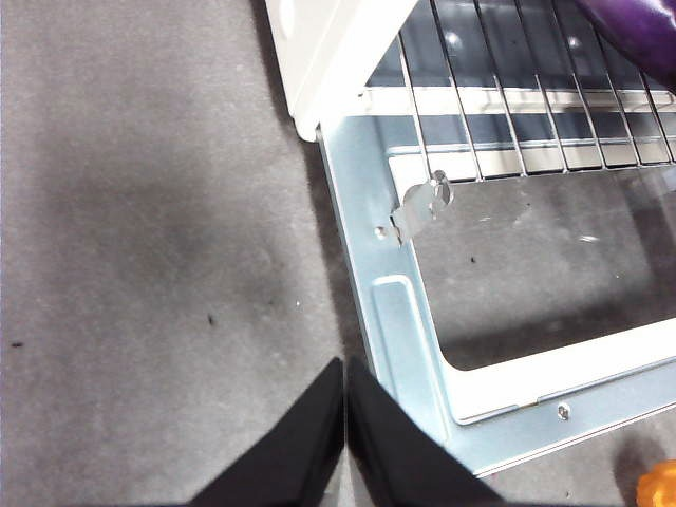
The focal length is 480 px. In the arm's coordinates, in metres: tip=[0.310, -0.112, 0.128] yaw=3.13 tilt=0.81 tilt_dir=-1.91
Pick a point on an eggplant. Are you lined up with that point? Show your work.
Eggplant: pixel (644, 32)
Going straight down, the gripper lands at: (275, 406)
Gap right in the image ≈ 0.171 m
Gap up in the image ≈ 0.186 m
Image right, in the arm's axes = (cos(yaw), sin(yaw)) = (cos(3.13), sin(3.13)) = (-1.000, 0.012)
Image up, in the arm's axes = (-sin(yaw), cos(yaw)) = (-0.012, -1.000)
Move = gap right * image right + gap up * image up = 0.171 * (-1.000, 0.012) + 0.186 * (-0.012, -1.000) = (-0.173, -0.184) m
Goal = tip + move = (0.310, -0.112) + (-0.173, -0.184) = (0.137, -0.296) m
Distance to move = sqrt((-0.173)^2 + (-0.184)^2) = 0.253 m
Lined up (within 0.02 m)? 0.253 >= 0.02, so no
